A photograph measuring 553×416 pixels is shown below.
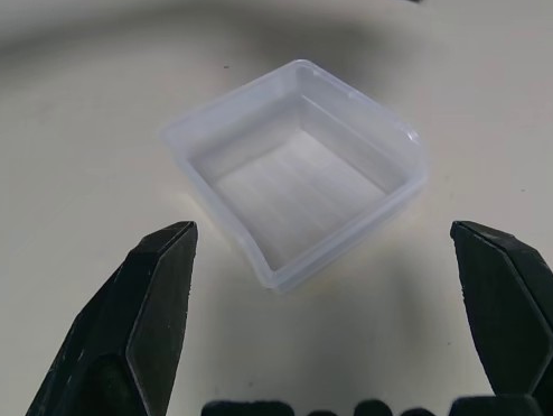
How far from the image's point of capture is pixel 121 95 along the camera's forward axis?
1.044 feet

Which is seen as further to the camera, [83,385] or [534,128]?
[534,128]

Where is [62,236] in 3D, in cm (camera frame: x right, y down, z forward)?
(-11.3, 1.5, 23.3)

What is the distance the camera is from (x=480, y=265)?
107 mm

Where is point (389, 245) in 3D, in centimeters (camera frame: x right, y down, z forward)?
(5.6, 1.8, 21.6)

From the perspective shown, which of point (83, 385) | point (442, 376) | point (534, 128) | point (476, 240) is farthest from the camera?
point (534, 128)

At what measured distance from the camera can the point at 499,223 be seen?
0.213 metres

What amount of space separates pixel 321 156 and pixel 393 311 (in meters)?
0.102

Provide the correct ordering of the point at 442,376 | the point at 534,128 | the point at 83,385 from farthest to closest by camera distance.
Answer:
the point at 534,128, the point at 442,376, the point at 83,385

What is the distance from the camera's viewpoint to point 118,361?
7.5 cm

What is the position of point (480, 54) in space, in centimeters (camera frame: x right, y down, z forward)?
(14.5, -10.9, 30.8)

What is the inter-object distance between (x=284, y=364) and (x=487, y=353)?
9.9cm

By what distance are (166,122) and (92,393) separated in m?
0.241

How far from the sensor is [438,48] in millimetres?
317

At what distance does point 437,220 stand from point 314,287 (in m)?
0.073

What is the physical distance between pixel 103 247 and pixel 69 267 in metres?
0.018

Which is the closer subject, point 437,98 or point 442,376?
point 442,376

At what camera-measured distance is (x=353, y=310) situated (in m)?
0.195

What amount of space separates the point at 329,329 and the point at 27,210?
17.9 centimetres

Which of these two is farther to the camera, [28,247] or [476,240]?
[28,247]

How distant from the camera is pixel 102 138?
0.941 ft

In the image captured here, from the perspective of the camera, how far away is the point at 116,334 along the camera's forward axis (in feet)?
0.257

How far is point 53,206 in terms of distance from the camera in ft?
0.813
